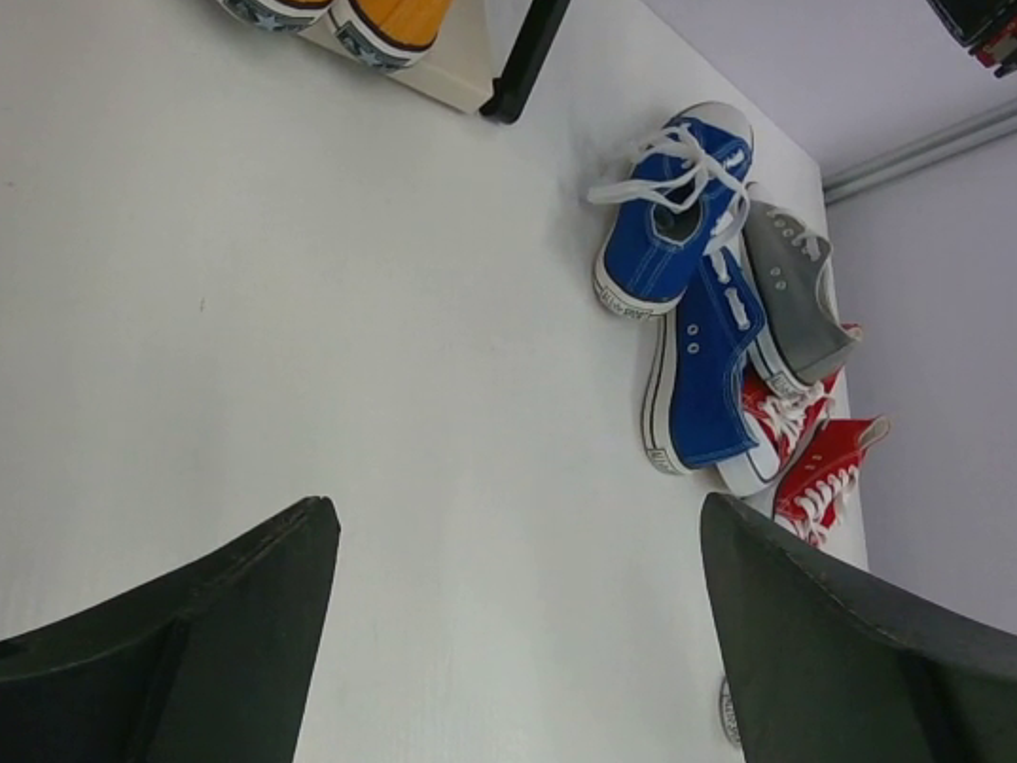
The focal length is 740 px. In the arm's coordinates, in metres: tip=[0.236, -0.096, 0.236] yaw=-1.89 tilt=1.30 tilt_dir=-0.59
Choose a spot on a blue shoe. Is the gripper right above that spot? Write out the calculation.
Blue shoe: pixel (684, 205)
Going straight down, the gripper lands at: (144, 589)
Gap right in the image ≈ 0.294 m
Gap up in the image ≈ 0.278 m
Image right, in the arm's axes = (cos(yaw), sin(yaw)) = (cos(-1.89), sin(-1.89)) = (-0.314, -0.949)
Image up, in the arm's axes = (-sin(yaw), cos(yaw)) = (0.949, -0.314)
Move = gap right × image right + gap up × image up = 0.294 × (-0.314, -0.949) + 0.278 × (0.949, -0.314) = (0.172, -0.366) m
New position = tip + move = (0.236, -0.096) + (0.172, -0.366) = (0.408, -0.462) m
Length of the move = √(0.172² + (-0.366)²) = 0.404 m
Lined up (within 0.02 m)? 0.404 ≥ 0.02, so no
